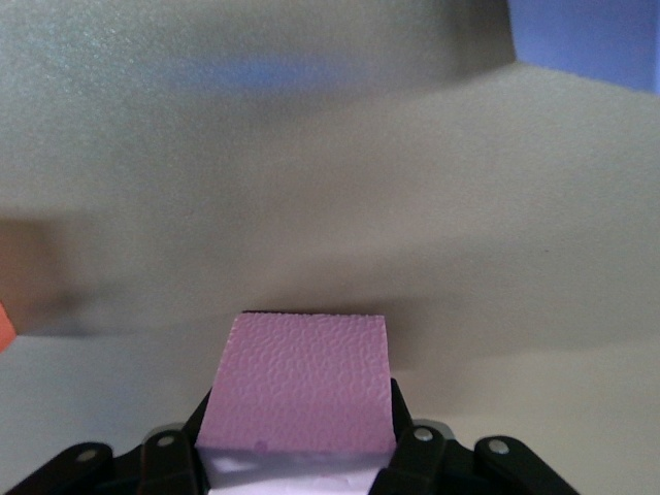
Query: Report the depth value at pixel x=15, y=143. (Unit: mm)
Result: 128 mm.
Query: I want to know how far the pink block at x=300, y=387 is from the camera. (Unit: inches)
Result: 5.0 in.
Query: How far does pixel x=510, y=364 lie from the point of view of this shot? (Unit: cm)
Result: 16.6 cm.
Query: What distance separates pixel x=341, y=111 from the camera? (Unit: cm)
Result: 11.7 cm.
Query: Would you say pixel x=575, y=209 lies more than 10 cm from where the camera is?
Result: Yep.
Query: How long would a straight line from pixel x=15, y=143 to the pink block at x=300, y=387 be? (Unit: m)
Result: 0.121 m.
